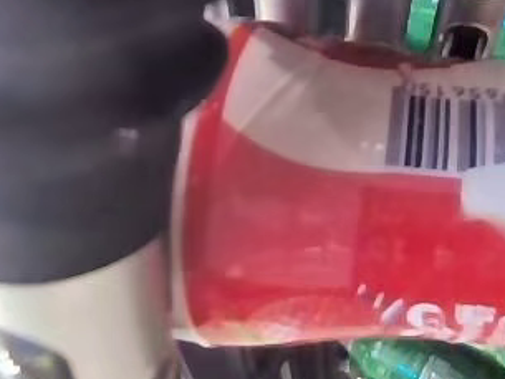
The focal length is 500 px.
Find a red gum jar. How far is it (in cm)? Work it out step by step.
Position in the image: (436, 224)
Opposite edges: (447, 337), (467, 63)
Span in pixels = √((467 - 447)² + (337 - 63)²) = 275 px
True span ≈ 5.1 cm
Distance = focal length · true span / span in pixels = 500 · 5.1 / 275 = 9.3 cm
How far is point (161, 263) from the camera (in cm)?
7.4
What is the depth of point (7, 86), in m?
0.048
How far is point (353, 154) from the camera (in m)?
0.088
